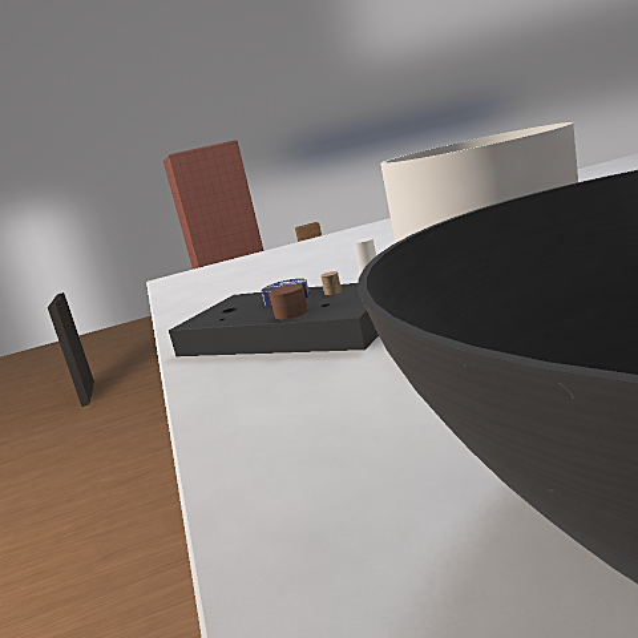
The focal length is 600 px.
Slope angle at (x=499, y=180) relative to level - 90 degrees
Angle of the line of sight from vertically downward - 74 degrees
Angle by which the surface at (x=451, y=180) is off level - 90 degrees
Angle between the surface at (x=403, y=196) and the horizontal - 90 degrees
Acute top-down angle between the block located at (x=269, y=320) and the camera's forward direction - 60 degrees
